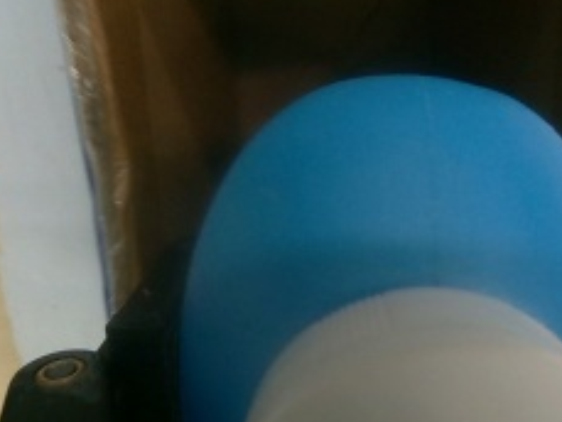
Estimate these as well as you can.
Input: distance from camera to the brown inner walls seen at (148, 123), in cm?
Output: 12.0cm.
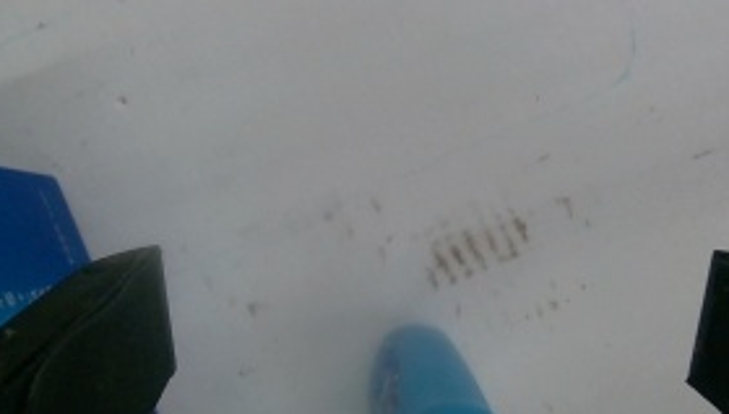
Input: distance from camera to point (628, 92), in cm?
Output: 36.9cm.
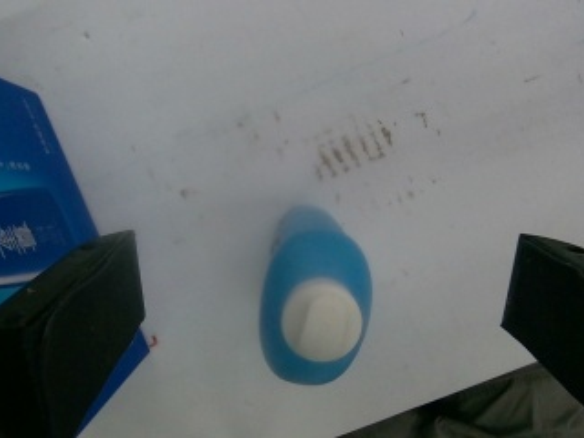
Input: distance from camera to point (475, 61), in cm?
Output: 33.6cm.
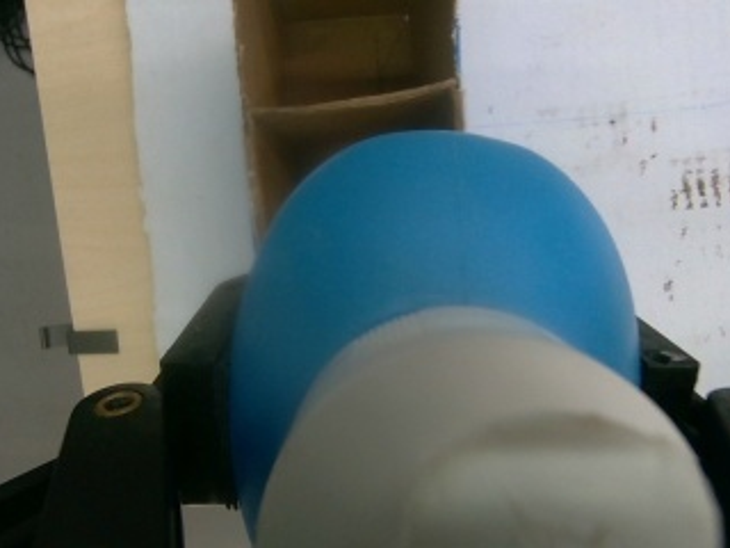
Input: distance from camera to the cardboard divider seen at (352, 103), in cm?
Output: 22.5cm.
